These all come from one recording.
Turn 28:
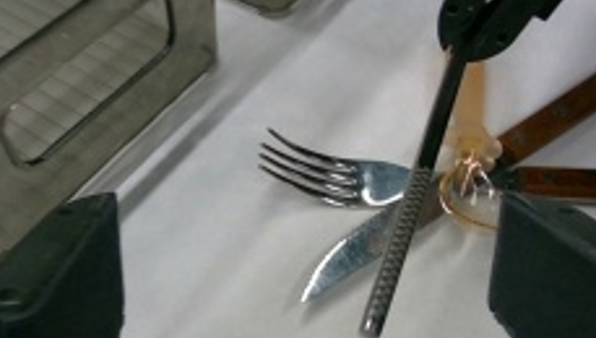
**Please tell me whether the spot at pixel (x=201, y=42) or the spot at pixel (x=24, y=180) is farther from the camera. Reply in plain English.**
The spot at pixel (x=201, y=42), I'd say.

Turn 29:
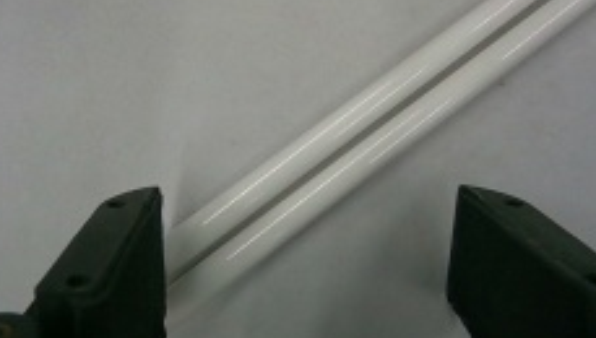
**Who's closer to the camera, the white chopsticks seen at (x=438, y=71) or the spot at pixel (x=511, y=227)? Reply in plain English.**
The spot at pixel (x=511, y=227) is in front.

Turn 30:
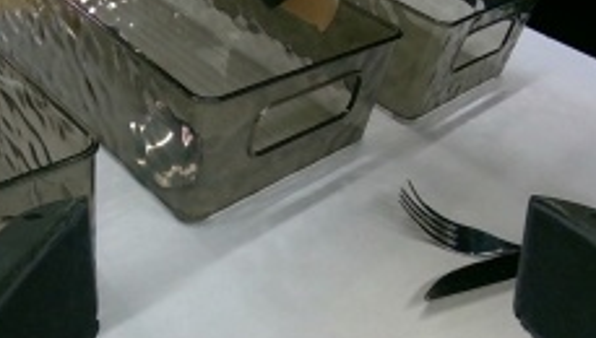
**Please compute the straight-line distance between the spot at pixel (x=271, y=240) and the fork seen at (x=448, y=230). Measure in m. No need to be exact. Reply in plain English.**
roughly 0.10 m

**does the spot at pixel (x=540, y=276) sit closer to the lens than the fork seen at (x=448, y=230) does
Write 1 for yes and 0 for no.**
1

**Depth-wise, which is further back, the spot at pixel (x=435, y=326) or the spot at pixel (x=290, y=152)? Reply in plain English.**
That's the spot at pixel (x=290, y=152).

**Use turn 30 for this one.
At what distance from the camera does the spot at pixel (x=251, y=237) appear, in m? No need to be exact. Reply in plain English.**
Depth: 0.29 m.

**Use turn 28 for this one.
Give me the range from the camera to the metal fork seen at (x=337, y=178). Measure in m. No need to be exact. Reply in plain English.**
Approximately 0.23 m.

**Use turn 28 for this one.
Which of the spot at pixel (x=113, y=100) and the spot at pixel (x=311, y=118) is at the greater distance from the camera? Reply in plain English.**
The spot at pixel (x=311, y=118) is farther.

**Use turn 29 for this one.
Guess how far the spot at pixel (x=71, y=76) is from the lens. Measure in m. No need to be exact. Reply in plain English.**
The spot at pixel (x=71, y=76) sits about 0.11 m away.

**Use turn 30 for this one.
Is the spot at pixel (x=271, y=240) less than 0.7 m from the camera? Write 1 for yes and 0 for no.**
1

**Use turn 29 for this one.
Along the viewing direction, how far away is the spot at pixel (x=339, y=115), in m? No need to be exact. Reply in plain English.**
The spot at pixel (x=339, y=115) sits about 0.11 m away.

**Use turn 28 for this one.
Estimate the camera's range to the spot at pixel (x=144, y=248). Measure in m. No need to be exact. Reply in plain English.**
It's 0.21 m away.

